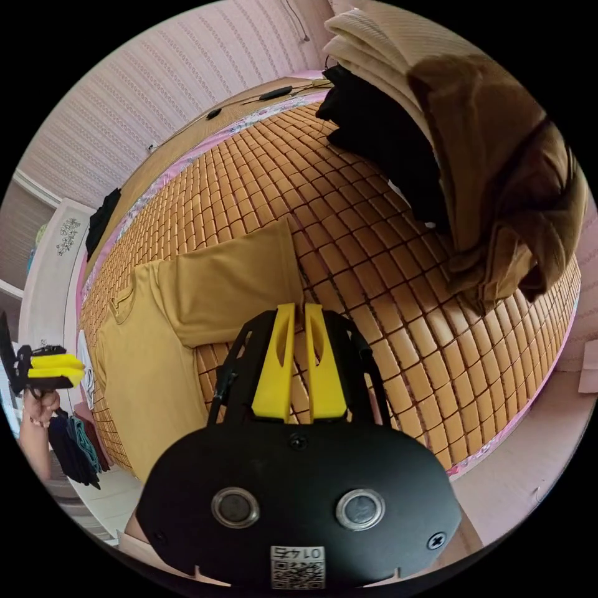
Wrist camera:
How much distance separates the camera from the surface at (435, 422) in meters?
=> About 0.115 metres
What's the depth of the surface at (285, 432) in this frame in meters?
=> About 0.046 metres
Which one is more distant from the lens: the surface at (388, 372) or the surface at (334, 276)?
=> The surface at (334, 276)
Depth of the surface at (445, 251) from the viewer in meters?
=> About 0.140 metres
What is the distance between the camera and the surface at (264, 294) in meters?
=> About 0.189 metres
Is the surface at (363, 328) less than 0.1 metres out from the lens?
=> Nope
